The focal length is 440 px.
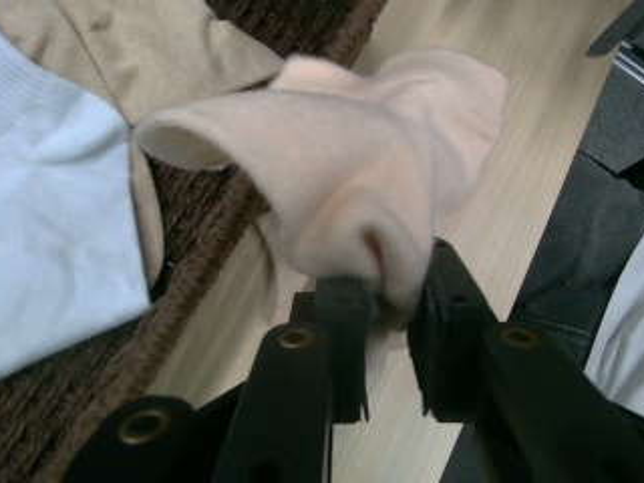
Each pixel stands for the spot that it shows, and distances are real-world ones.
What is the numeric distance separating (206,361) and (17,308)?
0.089 m

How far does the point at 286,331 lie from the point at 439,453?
8.83 inches

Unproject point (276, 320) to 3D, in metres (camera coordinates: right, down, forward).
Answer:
(-0.025, 0.044, 0.244)

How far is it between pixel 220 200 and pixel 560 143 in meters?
0.237

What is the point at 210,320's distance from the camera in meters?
0.237

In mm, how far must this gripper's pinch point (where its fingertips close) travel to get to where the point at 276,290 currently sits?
141

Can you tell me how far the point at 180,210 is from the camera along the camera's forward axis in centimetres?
23.5

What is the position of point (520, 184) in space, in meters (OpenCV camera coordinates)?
(0.134, -0.039, 0.290)

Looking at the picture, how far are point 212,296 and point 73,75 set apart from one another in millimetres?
127

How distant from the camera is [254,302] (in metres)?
0.244

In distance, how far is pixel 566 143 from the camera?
0.992 feet

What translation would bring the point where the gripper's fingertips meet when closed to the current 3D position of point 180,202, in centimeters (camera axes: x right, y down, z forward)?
(-9.0, -2.8, 12.2)

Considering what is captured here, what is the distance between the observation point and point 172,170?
0.774 feet

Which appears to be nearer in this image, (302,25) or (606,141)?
(302,25)

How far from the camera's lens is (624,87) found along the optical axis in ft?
3.600

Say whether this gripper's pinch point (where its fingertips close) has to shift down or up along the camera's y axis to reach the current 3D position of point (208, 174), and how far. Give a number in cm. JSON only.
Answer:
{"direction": "up", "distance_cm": 4.4}

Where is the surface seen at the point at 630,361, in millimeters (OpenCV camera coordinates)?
(235, 91, 321)

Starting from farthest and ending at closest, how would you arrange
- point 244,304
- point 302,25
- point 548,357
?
point 302,25 > point 244,304 > point 548,357

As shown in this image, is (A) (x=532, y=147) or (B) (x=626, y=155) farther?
(B) (x=626, y=155)

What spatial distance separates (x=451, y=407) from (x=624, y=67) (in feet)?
4.513

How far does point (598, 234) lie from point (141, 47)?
1.201ft

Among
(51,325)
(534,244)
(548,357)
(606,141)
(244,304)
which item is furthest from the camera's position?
(606,141)

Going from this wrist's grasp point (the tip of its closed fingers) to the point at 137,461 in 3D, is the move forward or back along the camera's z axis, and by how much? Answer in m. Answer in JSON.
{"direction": "back", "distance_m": 0.062}

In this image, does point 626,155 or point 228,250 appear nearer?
point 228,250

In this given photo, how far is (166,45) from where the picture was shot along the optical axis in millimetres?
221

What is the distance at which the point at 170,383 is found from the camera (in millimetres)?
229

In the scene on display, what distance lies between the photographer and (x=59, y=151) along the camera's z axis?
0.691ft
